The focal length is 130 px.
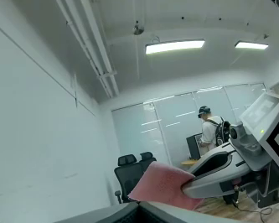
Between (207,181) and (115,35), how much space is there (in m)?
2.947

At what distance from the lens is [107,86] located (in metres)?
2.768

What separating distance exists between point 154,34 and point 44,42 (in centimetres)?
218.9

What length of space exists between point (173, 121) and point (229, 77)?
96.66 inches

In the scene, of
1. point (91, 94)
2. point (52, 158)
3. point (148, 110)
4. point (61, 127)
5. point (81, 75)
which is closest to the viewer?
point (52, 158)

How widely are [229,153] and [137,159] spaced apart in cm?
282.7

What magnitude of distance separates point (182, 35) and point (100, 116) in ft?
9.090

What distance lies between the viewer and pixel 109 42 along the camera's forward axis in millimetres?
2613

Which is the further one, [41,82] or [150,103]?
[150,103]

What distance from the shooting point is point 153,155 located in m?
2.830

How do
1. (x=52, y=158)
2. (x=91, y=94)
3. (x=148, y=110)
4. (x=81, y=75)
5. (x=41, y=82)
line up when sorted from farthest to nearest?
1. (x=148, y=110)
2. (x=91, y=94)
3. (x=81, y=75)
4. (x=41, y=82)
5. (x=52, y=158)

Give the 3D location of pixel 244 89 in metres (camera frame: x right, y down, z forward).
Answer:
(3.345, -0.886, 3.519)

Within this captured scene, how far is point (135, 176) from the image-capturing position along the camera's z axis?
1957 mm

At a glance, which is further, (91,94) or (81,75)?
(91,94)

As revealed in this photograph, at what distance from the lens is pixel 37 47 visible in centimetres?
106.2

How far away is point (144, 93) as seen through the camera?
3.308 meters

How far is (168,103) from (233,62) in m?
2.838

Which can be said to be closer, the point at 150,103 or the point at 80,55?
the point at 80,55

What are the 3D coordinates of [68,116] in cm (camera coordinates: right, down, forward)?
(-86.6, 3.6, 142.7)

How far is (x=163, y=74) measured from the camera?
3.500 m

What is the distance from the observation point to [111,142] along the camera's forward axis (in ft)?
9.443

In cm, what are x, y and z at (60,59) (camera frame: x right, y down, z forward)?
(-107.5, -78.1, 160.9)

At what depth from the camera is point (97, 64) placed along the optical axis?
2.101m
